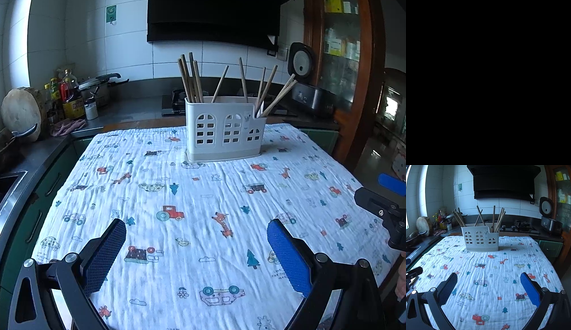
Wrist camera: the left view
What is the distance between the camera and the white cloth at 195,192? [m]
~0.332 metres.

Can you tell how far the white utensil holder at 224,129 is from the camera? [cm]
~38.7 centimetres.

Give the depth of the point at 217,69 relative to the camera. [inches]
~43.8 inches.

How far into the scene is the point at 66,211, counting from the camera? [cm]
~26.1 centimetres.

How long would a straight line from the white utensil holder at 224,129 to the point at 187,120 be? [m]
~0.085 metres.

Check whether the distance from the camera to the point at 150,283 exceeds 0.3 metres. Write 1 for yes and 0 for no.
0

